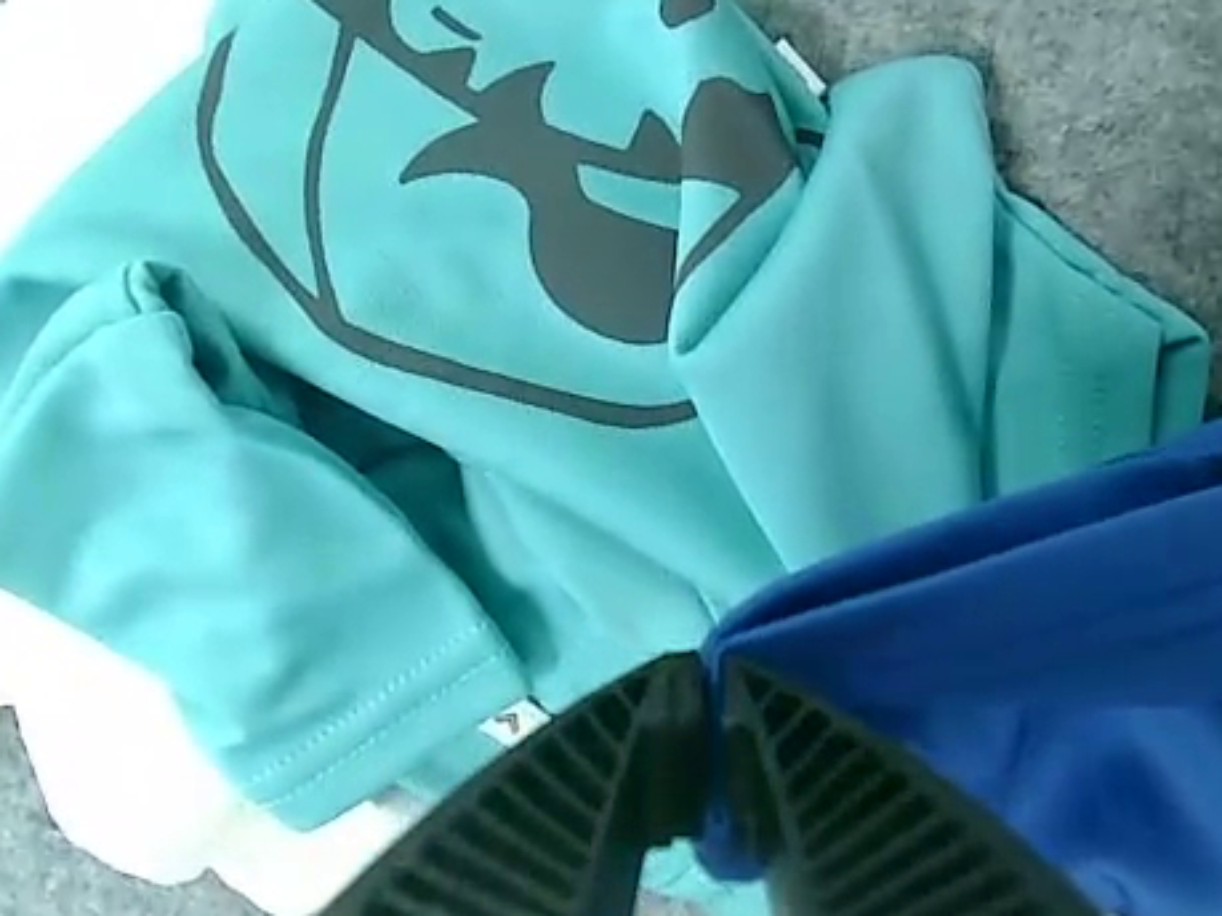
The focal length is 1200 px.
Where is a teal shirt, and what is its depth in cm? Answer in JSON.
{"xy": [483, 326], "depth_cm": 20.5}
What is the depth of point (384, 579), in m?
0.215
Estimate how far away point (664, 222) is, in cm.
20.9
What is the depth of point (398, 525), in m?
0.212
